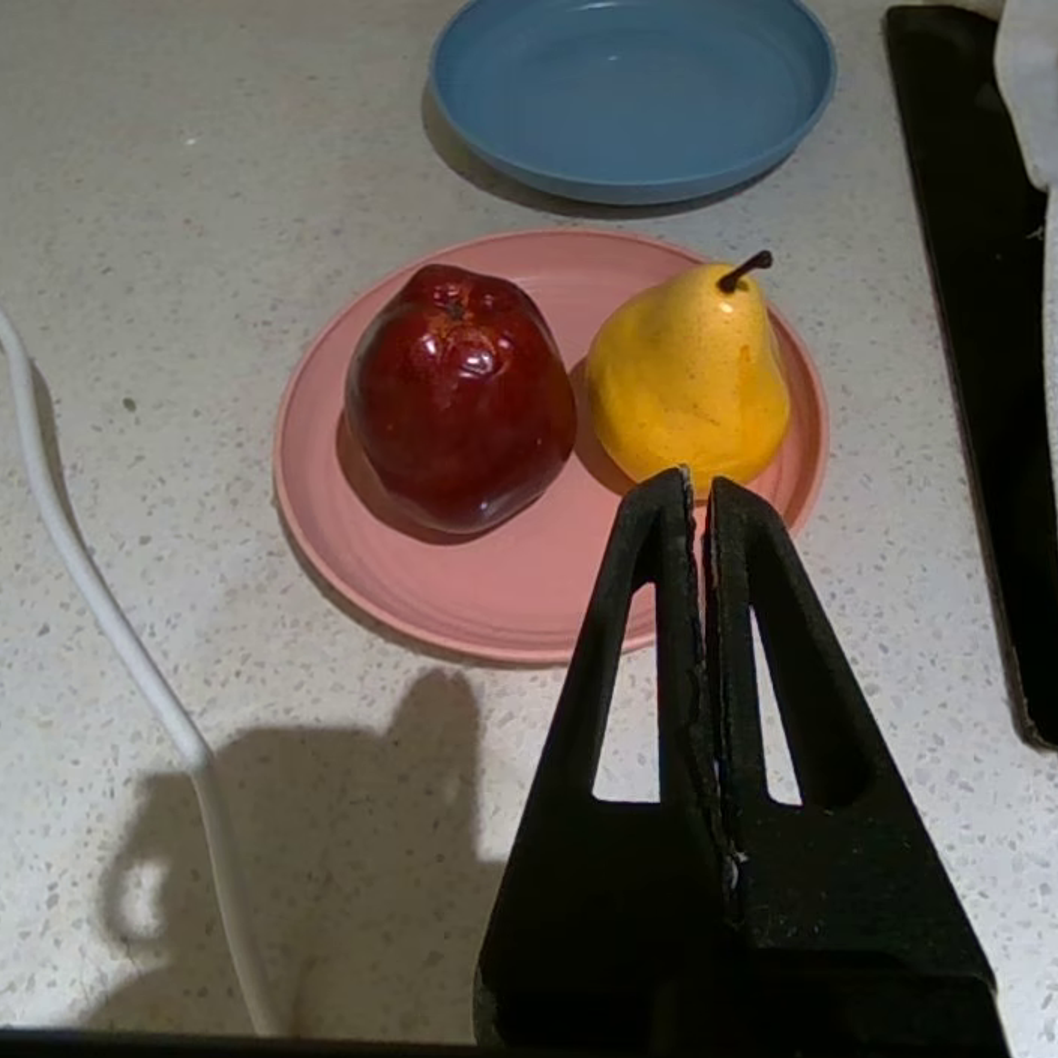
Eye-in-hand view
To guide a person at the camera from the yellow pear to the red apple, do I say go left or right?
Answer:
left
A robot computes the horizontal offset from the red apple to the yellow pear in image pixels, with x increasing rightward. Is that offset negative or positive?
Answer:
positive
